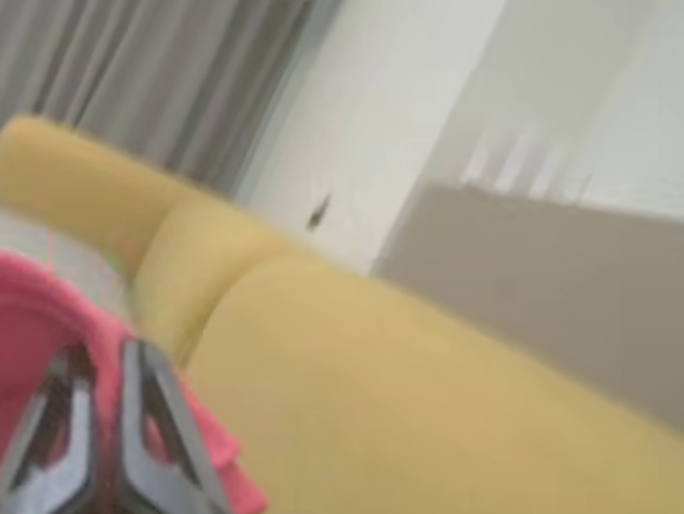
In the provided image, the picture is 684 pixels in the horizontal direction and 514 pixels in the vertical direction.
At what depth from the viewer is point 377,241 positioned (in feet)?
5.781

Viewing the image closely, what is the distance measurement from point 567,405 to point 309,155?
6.511 feet

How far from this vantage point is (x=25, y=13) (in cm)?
319.7

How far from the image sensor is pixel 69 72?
3286mm

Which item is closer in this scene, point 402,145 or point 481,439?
point 481,439

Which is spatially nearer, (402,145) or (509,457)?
(509,457)

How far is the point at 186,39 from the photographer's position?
11.181 ft

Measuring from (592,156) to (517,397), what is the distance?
1.176 meters

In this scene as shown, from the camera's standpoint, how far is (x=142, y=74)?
337.5cm

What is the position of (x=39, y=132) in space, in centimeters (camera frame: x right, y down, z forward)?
(-96.3, -41.6, 249.3)

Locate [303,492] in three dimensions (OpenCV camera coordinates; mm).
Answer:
(-35, 217, 753)

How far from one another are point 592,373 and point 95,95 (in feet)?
9.063

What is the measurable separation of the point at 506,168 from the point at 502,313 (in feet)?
1.602

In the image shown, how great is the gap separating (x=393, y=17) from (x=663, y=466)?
2010 mm

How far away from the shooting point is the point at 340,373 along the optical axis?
840mm

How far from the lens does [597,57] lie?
5.857 ft

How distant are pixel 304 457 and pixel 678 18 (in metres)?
1.292

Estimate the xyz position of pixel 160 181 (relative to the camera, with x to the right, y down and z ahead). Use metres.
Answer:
(-0.579, -0.251, 2.581)

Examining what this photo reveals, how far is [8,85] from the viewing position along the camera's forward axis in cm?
321.8

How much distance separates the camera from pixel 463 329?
91.1cm
